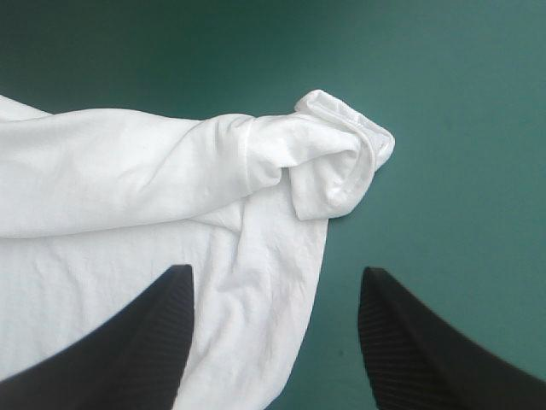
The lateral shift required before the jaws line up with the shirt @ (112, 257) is 134 mm left.
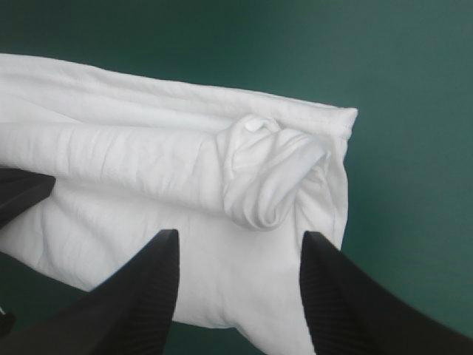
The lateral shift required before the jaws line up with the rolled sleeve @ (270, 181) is 15 mm right.
